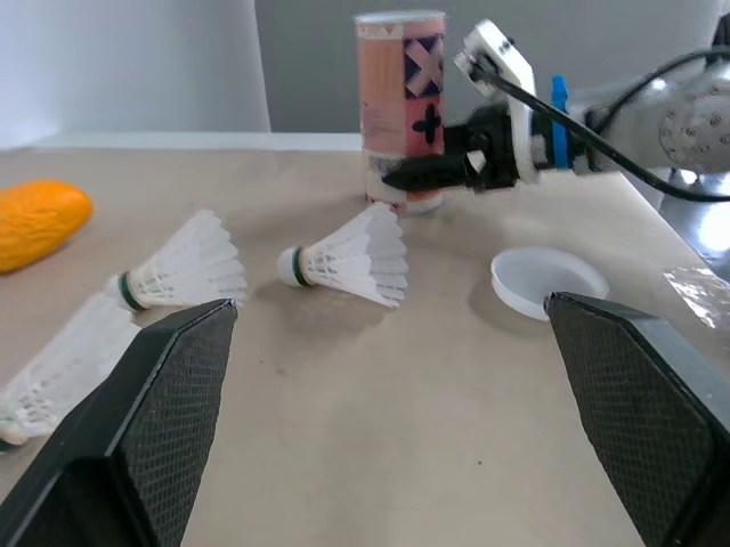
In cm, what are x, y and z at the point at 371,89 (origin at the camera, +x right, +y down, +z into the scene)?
(0.4, -14.5, 35.1)

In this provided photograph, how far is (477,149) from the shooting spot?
13.57 inches

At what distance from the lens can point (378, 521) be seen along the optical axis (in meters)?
0.165

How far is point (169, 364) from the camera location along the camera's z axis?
0.069 metres

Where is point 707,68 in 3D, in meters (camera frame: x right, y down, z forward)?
(0.211, -0.126, 0.274)

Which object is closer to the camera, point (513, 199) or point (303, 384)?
point (303, 384)

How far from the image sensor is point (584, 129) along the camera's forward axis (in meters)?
0.290

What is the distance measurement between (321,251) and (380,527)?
160 millimetres

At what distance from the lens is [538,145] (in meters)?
0.323

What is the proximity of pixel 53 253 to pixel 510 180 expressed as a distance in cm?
37.3

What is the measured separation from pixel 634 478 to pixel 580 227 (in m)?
0.318

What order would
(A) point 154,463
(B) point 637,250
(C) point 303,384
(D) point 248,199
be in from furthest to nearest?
(D) point 248,199 > (B) point 637,250 > (C) point 303,384 > (A) point 154,463

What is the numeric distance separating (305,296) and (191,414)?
0.729ft

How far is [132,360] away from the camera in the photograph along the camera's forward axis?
69 mm

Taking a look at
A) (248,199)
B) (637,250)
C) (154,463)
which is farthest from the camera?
(248,199)

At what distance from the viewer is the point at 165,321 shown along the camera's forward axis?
8.2 cm

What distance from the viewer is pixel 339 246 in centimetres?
27.6

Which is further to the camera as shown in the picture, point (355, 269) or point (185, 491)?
point (355, 269)

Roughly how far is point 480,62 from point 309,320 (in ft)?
0.715

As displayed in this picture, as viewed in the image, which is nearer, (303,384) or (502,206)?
(303,384)

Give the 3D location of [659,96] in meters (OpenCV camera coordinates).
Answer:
(0.188, -0.113, 0.284)

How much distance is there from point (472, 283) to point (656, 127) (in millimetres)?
155

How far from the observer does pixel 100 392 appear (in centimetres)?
6.3
